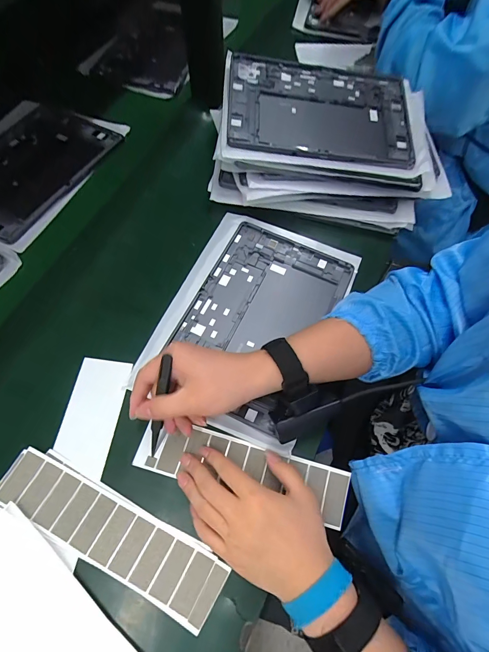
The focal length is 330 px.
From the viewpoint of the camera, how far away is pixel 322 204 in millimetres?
496

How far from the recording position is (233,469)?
304 millimetres

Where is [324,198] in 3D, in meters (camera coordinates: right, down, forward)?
(0.113, -0.171, 0.491)

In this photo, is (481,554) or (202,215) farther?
(202,215)

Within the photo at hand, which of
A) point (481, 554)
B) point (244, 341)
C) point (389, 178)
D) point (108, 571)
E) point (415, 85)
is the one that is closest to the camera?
point (481, 554)

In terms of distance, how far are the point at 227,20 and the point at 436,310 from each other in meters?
0.81

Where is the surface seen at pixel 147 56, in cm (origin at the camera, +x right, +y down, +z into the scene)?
(-19.1, -52.0, 73.9)

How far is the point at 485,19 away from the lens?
50.3cm

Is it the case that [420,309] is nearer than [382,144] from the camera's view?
Yes

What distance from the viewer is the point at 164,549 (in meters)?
0.29

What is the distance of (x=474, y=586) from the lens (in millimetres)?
170

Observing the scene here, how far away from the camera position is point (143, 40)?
2.528ft

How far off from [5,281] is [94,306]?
12.3 centimetres

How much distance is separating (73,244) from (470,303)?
47.3 centimetres

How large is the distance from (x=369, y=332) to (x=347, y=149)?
274 millimetres

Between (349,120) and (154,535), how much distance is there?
576mm

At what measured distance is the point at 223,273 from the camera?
0.45 metres

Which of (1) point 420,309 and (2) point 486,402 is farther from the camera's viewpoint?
(1) point 420,309

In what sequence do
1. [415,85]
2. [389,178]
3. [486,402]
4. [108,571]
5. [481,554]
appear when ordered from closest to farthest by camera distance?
[481,554] → [486,402] → [108,571] → [389,178] → [415,85]

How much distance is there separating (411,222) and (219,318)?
12.18 inches

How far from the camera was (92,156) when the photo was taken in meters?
0.57

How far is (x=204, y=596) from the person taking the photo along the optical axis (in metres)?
0.27

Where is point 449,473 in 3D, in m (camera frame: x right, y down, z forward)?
(0.142, 0.104, 0.218)
